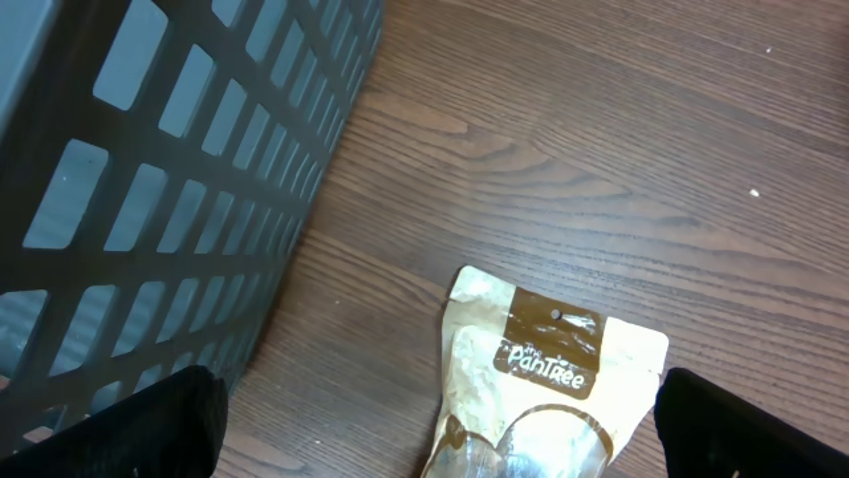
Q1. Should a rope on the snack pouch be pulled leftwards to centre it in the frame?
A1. yes

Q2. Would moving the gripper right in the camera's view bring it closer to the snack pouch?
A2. yes

